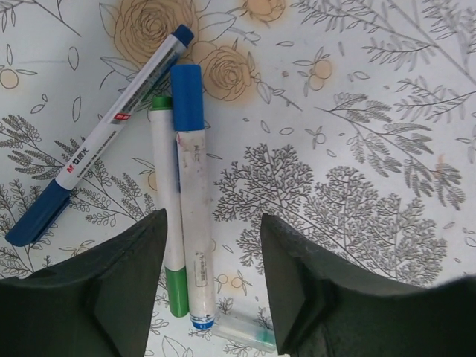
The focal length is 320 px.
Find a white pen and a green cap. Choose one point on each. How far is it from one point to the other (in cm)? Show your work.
White pen: at (187, 85), depth ≈ 15.2 cm
Green cap: at (175, 277), depth ≈ 17.6 cm
Gap in the image plane ≈ 9.8 cm
Depth gap = 17.6 - 15.2 = 2.4 cm
Distance = √(gap in the image plane² + depth gap²) = √(9.8² + 2.4²) = 10.1 cm
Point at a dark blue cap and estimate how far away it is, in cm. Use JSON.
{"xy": [184, 35], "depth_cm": 15.3}
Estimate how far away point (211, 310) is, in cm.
18.0
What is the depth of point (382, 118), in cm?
17.8
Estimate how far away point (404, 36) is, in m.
0.170
